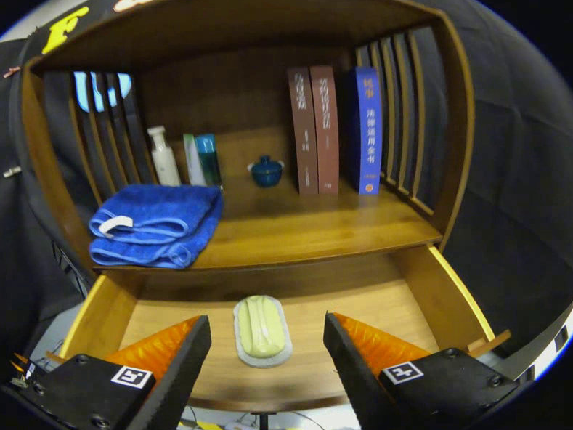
Would you say the point at column 315, row 269 lies more than 20 in from where the camera is? Reply YES or NO.
NO
Is the point at column 298, row 139 in front of the point at column 198, row 252, as seen from the camera? Reply YES or NO.
NO
What distance separates the point at column 169, row 89 from the camera? Round it.
It's about 17 in away.
Tell me how far into the scene the point at column 160, row 229 sits, measured from the camera. Round it.
The point at column 160, row 229 sits about 11 in away.
which one closer to camera, the point at column 299, row 198 or the point at column 304, row 303?
The point at column 304, row 303 is closest.
Based on this photo, what's the distance between the point at column 169, row 89 and the point at column 315, row 269? Round it.
Just about 22 in.
